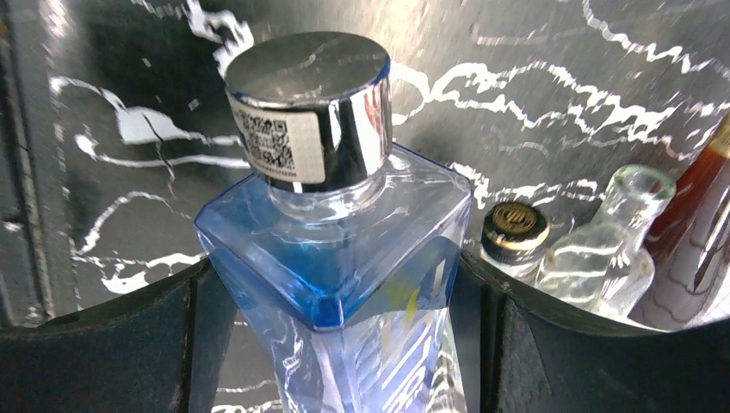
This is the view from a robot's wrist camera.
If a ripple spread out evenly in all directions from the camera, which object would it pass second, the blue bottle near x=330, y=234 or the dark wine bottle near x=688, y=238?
The dark wine bottle
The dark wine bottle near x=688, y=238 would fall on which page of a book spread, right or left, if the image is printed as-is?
Right
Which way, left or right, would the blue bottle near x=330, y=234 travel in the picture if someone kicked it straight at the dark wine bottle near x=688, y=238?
Right
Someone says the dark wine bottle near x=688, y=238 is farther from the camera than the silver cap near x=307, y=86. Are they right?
Yes
